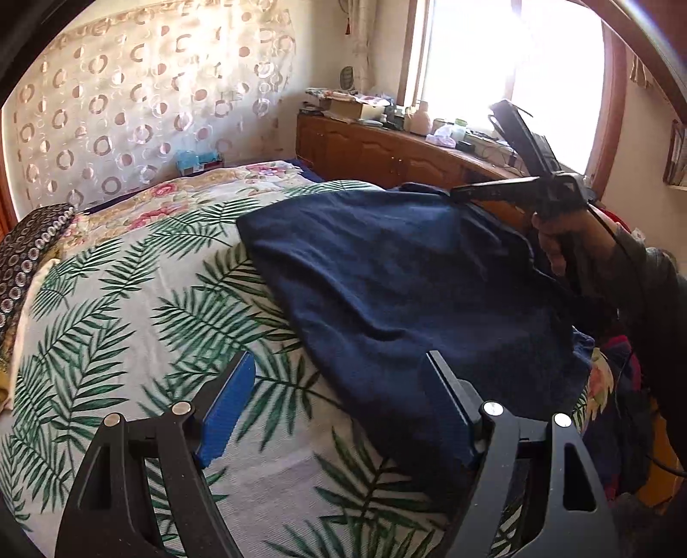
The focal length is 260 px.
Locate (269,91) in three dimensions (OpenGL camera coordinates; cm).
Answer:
(-51.5, 149.3, -155.0)

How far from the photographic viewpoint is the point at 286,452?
12.5cm

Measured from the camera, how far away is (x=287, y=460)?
0.121 metres

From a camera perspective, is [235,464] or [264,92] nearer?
[235,464]

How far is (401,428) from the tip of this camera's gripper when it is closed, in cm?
5.9

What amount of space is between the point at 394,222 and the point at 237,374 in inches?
9.07

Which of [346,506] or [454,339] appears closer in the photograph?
[346,506]

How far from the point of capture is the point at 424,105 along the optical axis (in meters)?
1.284

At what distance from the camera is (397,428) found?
0.134 metres

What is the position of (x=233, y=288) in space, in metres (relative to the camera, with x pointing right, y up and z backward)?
(-0.089, 0.000, -0.216)

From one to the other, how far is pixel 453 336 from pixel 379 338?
0.059 m

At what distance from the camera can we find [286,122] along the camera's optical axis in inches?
71.37

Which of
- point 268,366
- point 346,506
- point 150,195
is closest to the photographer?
point 346,506

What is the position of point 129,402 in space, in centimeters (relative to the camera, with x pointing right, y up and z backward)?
(-13.8, -7.6, -12.3)

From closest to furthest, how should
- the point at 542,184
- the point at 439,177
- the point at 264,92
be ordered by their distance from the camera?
the point at 542,184, the point at 439,177, the point at 264,92

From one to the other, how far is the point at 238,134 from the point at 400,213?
75.39 inches

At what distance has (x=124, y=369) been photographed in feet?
0.456

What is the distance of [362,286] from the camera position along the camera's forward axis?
0.717 ft

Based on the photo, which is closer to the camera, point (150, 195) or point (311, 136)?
point (150, 195)

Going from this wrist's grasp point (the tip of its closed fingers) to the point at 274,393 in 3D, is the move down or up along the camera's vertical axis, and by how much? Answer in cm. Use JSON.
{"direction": "down", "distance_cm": 3.0}

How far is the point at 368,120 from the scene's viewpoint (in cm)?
146.2

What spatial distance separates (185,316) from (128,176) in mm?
1919

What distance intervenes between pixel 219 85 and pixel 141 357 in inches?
79.44

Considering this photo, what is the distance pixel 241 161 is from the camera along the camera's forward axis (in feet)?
5.909

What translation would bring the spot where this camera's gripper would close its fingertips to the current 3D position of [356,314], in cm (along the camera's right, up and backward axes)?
(1.4, 1.5, -6.4)

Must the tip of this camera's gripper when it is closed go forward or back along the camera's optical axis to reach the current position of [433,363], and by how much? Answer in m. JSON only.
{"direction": "back", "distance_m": 0.032}

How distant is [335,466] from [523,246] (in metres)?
0.289
